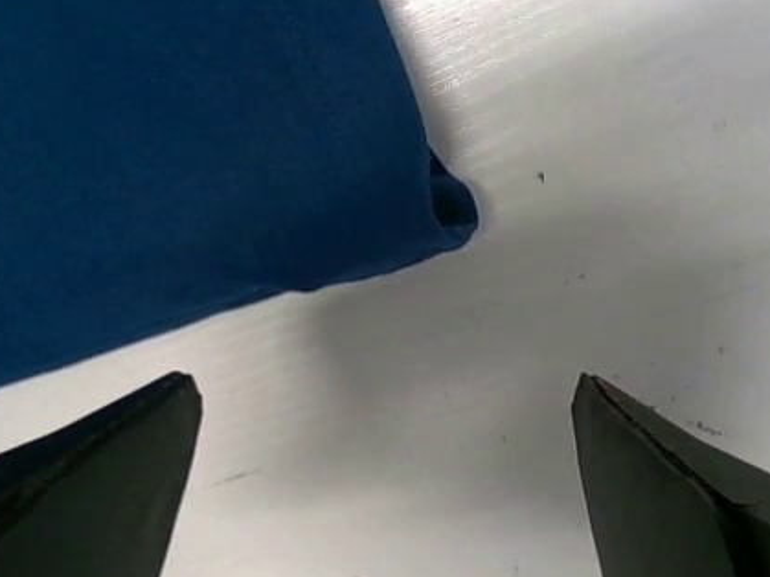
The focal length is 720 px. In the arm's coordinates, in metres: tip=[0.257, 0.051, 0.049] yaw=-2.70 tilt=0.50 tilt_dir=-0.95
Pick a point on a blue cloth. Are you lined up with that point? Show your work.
Blue cloth: at (124, 118)
Going straight down, the gripper lands at: (407, 320)
Error right in the picture ≈ -0.067 m
Error up in the picture ≈ 0.050 m
Picture right, in the arm's axes = (cos(yaw), sin(yaw)) = (cos(-2.70), sin(-2.70)) = (-0.904, -0.427)
Picture up, in the arm's axes = (-sin(yaw), cos(yaw)) = (0.427, -0.904)
Move = error right × picture right + error up × picture up = -0.067 × (-0.904, -0.427) + 0.050 × (0.427, -0.904) = (0.082, -0.017) m
Target = tip + move = (0.257, 0.051) + (0.082, -0.017) = (0.339, 0.034) m
Length of the move = √(0.082² + (-0.017)²) = 0.084 m
Lined up (within 0.02 m)? 0.084 ≥ 0.02, so no
